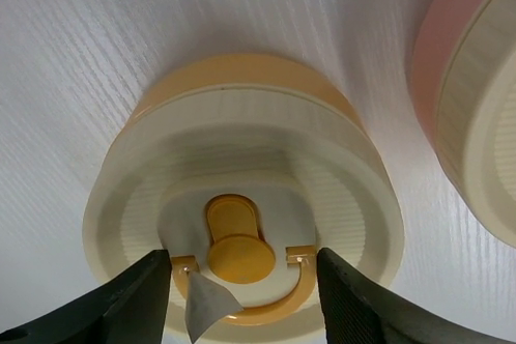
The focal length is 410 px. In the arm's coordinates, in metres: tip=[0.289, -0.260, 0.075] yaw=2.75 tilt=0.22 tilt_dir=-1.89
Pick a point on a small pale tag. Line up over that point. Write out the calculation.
Small pale tag: pixel (209, 302)
Spot straight below the gripper: (239, 255)
Error right in the picture ≈ -0.009 m
Error up in the picture ≈ -0.001 m
Picture right, in the arm's axes = (cos(yaw), sin(yaw)) = (cos(2.75), sin(2.75)) = (-0.924, 0.382)
Picture up, in the arm's axes = (-sin(yaw), cos(yaw)) = (-0.382, -0.924)
Move = error right × picture right + error up × picture up = -0.009 × (-0.924, 0.382) + (-0.001) × (-0.382, -0.924) = (0.009, -0.003) m
New position = tip + move = (0.289, -0.260) + (0.009, -0.003) = (0.298, -0.263) m
Distance to move = √(0.009² + (-0.003)²) = 0.009 m
Lined up to begin with (within 0.02 m)? 0.009 < 0.02, so yes
